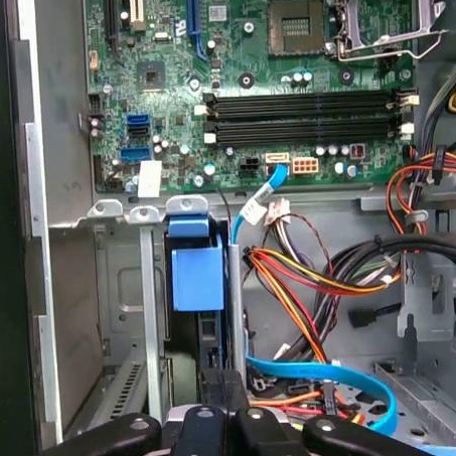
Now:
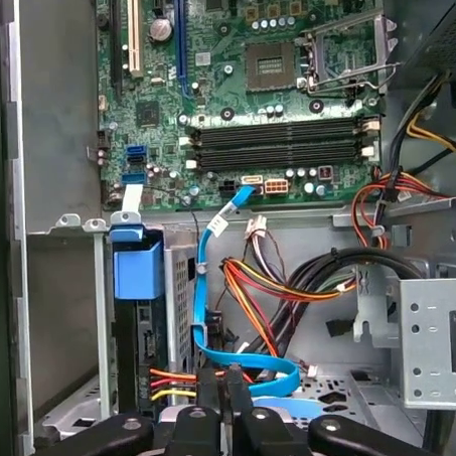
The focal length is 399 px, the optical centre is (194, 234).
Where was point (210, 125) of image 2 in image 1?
[226, 93]
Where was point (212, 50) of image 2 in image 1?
[229, 4]
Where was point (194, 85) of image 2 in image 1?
[211, 43]
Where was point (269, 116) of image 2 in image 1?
[293, 85]
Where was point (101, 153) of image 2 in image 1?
[95, 122]
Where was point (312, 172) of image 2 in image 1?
[344, 150]
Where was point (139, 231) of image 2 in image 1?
[206, 222]
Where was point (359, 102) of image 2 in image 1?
[393, 73]
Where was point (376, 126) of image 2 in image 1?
[416, 100]
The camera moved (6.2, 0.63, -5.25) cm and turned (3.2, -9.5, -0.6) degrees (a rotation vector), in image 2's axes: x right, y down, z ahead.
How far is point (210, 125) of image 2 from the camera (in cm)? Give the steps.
In image 1: (226, 93)
Lens distortion: small
Corrected for the turn = (226, 93) rotated by (-3.2, 9.5, 0.6) degrees = (294, 115)
Parallax in x = 294 - 210 = 84 px
Pixels from centre = 294 - 194 = 100 px
Depth = (focal length * move right - pixels from centre * move ahead) / parallax = (399 * 6.2 - 100 * (-5.25)) / 84 = (2473.8 - (-525)) / 84 = 2998.8 / 84 = 35.7 cm
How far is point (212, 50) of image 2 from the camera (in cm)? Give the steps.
In image 1: (229, 4)
Lens distortion: small
Corrected for the turn = (229, 4) rotated by (-3.2, 9.5, 0.6) degrees = (297, 27)
Parallax in x = 297 - 212 = 85 px
Pixels from centre = 297 - 194 = 103 px
Depth = (focal length * move right - pixels from centre * move ahead) / parallax = (399 * 6.2 - 103 * (-5.25)) / 85 = (2473.8 - (-540.75)) / 85 = 3014.55 / 85 = 35.5 cm
